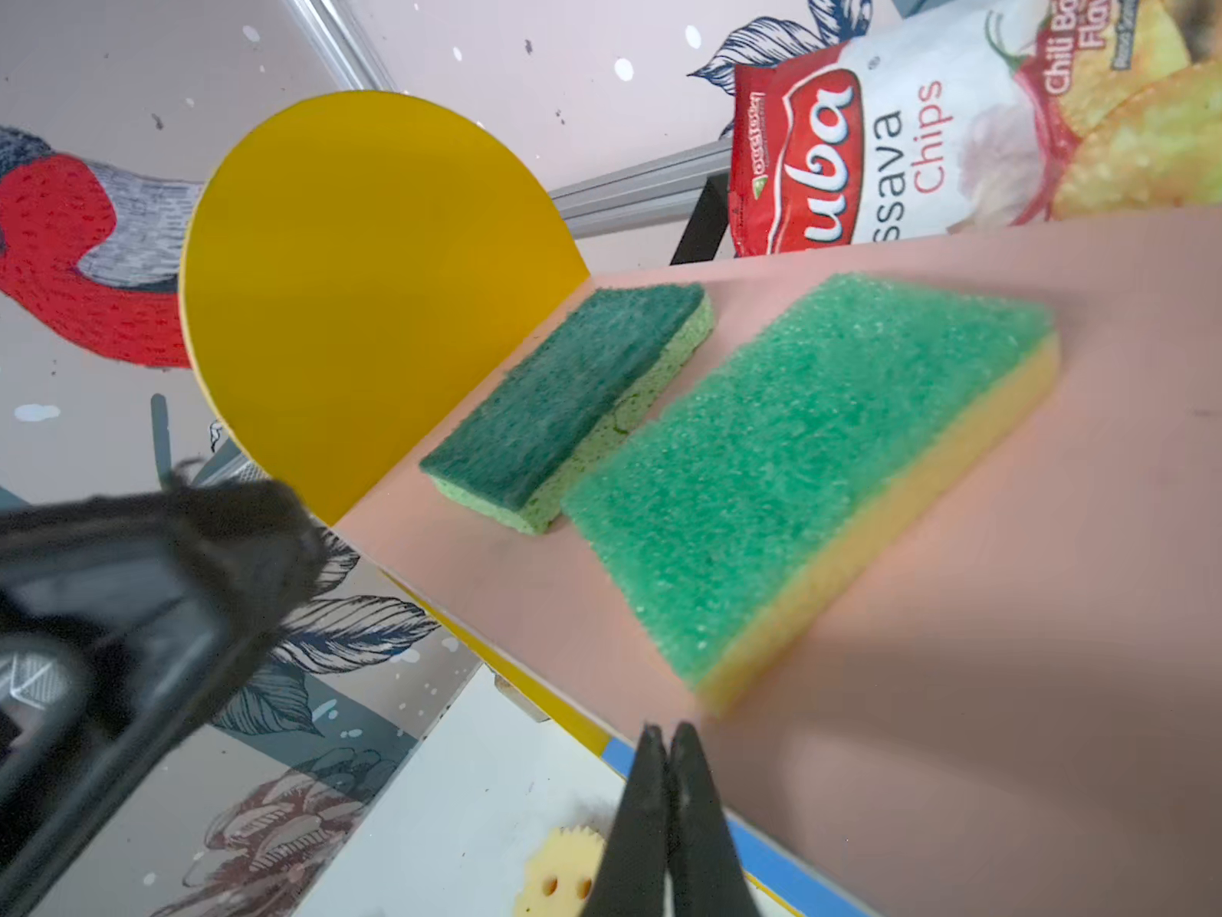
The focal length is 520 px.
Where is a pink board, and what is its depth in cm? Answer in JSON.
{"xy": [1086, 717], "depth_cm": 8.5}
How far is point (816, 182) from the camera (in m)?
0.277
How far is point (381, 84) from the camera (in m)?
0.557
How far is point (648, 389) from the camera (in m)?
0.197
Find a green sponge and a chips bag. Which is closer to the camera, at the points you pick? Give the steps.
Green sponge: at (744, 506), depth ≈ 11.9 cm
Chips bag: at (1004, 113), depth ≈ 21.0 cm
Compare the depths: 11.9 < 21.0
Answer: green sponge
